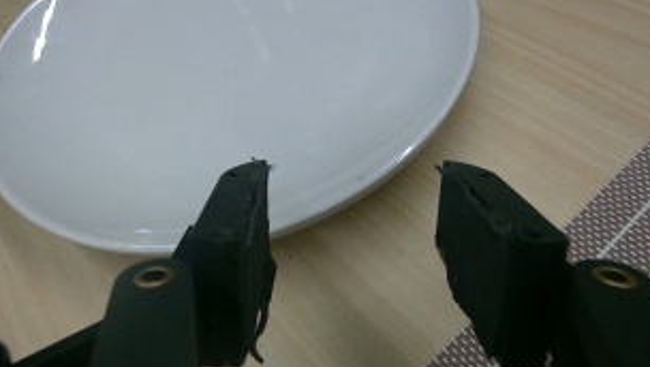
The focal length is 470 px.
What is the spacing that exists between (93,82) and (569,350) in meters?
0.204

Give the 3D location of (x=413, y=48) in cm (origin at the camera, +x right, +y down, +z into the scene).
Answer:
(3.5, -5.3, 18.1)

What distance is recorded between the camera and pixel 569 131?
16.5 cm

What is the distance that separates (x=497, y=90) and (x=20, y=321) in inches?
7.44

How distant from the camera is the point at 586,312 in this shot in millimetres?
62

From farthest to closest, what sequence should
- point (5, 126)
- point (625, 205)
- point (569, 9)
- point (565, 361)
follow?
point (569, 9) > point (5, 126) > point (625, 205) > point (565, 361)

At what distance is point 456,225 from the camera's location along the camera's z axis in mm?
87

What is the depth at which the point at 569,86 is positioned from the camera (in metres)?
0.176

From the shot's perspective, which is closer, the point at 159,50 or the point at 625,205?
the point at 625,205

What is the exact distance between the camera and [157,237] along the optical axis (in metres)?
0.139

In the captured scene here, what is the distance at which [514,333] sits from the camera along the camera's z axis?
0.074 meters

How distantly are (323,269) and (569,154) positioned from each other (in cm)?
9.3

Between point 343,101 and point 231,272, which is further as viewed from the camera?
point 343,101

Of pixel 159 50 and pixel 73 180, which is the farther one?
pixel 159 50

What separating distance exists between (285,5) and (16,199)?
0.139 m

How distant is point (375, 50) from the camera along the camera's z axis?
191mm

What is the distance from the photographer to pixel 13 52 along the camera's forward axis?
0.648ft

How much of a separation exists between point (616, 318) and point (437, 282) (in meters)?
0.084

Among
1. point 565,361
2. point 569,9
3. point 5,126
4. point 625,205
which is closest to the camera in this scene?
point 565,361

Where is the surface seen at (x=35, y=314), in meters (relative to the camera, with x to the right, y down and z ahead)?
(-0.097, 0.044, 0.153)

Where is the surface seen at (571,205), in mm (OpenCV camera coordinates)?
(79, 7, 150)

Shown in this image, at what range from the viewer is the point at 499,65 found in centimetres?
18.6

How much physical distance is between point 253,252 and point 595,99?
0.152 meters
